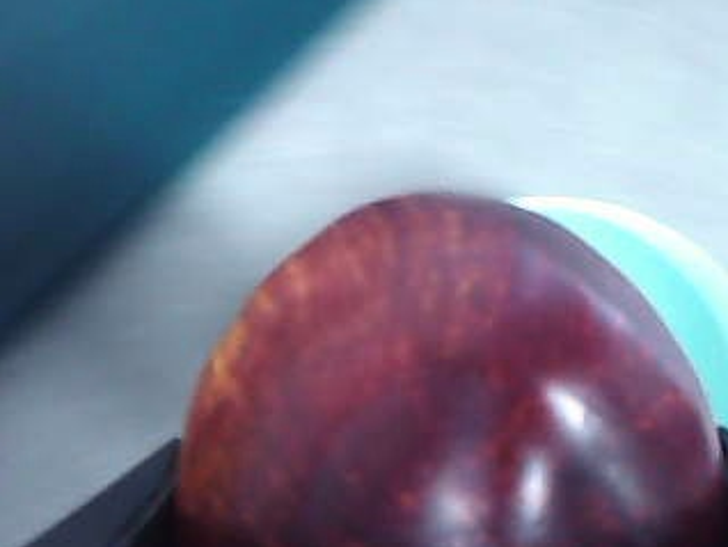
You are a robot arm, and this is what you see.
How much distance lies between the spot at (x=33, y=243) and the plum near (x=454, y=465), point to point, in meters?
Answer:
0.240 meters.
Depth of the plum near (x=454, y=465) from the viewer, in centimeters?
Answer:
9.7 centimeters.
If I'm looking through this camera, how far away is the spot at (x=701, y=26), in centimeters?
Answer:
38.8 centimeters.
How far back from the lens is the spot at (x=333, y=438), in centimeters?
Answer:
10.0 centimeters.
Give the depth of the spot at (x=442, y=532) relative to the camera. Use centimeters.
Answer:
9.6 centimeters.
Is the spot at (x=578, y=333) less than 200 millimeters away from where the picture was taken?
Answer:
Yes.
